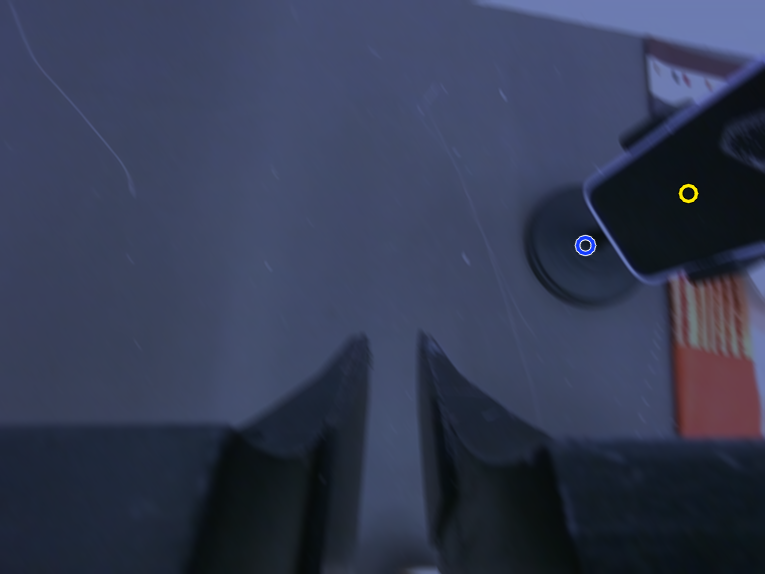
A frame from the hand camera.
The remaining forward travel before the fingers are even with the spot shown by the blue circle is 21.9 centimeters.
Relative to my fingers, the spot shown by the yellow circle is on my right.
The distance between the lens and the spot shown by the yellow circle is 23.9 centimeters.
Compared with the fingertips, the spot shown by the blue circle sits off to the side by 17.4 centimeters to the right.
